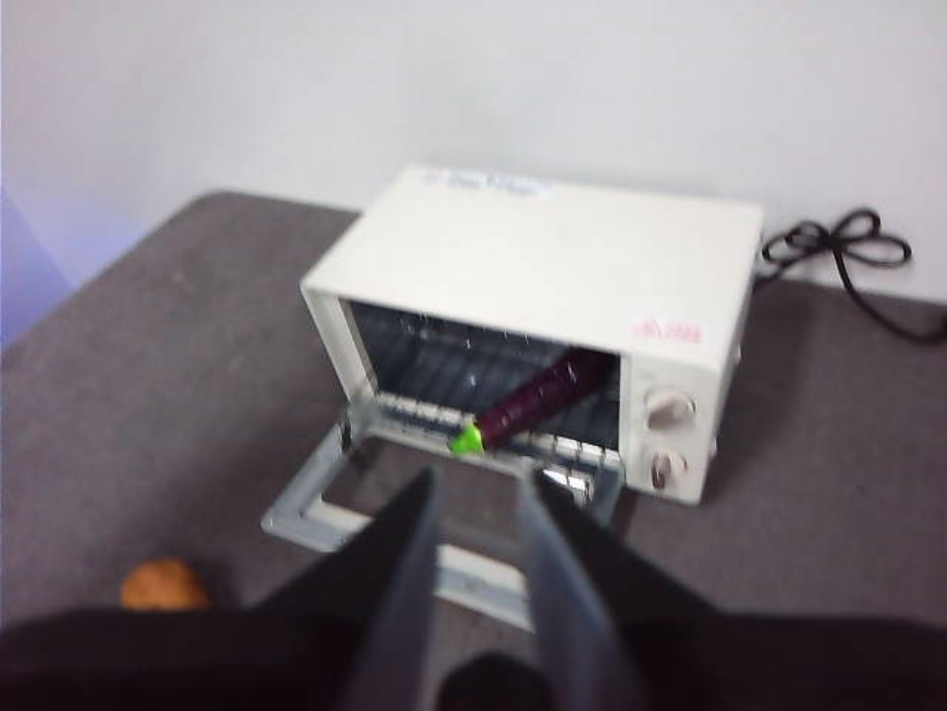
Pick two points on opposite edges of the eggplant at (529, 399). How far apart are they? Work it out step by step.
Real size ≈ 3.3 cm
Endpoints: (521, 387), (543, 418)
Apparent size = √((543 − 521)² + (418 − 387)²) = 38 px
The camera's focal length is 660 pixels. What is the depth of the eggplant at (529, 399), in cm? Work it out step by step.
Depth = focal length × real size ÷ apparent size = 660 × 3.3 ÷ 38 = 57.3 cm
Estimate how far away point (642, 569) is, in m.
0.089
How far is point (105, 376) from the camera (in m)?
0.824
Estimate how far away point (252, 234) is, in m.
1.015
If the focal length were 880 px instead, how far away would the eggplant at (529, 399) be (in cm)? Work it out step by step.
Depth = focal length × real size ÷ apparent size = 880 × 3.3 ÷ 38 = 76.4 cm
